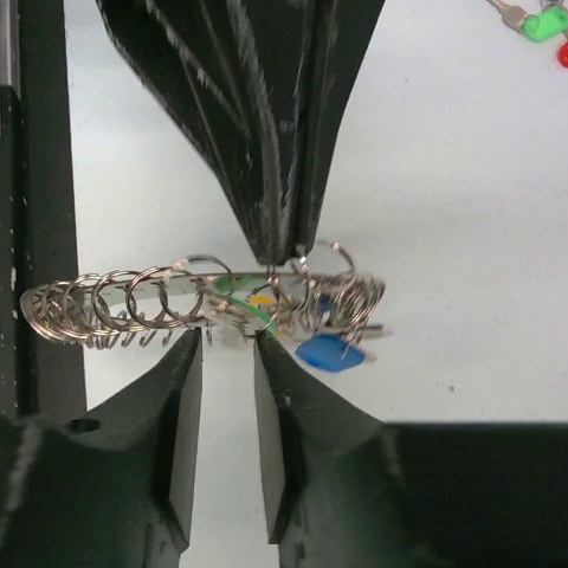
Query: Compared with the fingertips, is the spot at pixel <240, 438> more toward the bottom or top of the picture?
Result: bottom
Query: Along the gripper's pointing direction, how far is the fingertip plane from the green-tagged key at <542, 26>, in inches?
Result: approximately 13.8 inches
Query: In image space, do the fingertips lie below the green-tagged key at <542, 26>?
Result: yes
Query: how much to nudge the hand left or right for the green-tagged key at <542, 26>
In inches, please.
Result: right by 10.8 inches
